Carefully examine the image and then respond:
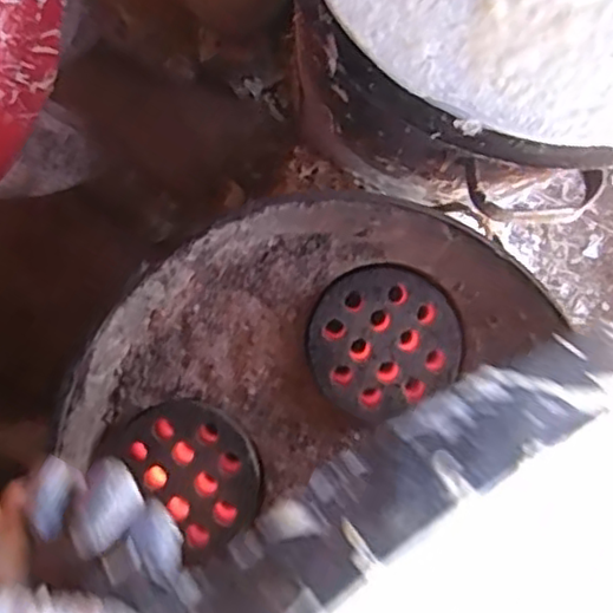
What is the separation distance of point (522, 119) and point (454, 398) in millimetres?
304

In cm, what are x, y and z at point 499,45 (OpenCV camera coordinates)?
(12.9, -17.5, 47.9)

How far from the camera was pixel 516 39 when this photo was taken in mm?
479

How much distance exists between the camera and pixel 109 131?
1220 mm

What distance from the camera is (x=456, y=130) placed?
0.491 metres

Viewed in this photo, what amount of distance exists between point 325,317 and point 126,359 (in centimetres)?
13.7

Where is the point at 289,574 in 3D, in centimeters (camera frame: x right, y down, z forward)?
(-0.5, 7.1, 22.0)

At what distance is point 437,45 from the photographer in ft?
1.557

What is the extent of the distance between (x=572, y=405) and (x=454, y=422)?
0.136ft

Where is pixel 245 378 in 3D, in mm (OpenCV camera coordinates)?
(-43, 46, 525)

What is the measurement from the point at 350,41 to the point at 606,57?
17.2 centimetres

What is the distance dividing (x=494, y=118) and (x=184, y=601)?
36.7cm

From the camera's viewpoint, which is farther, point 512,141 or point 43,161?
point 43,161

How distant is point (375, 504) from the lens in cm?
22.5

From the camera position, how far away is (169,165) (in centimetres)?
124.8

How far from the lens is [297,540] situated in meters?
0.220

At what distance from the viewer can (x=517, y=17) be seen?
48.0 cm

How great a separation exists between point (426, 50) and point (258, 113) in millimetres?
828

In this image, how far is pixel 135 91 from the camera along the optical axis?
1231 mm

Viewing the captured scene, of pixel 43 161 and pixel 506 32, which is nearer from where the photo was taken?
pixel 506 32
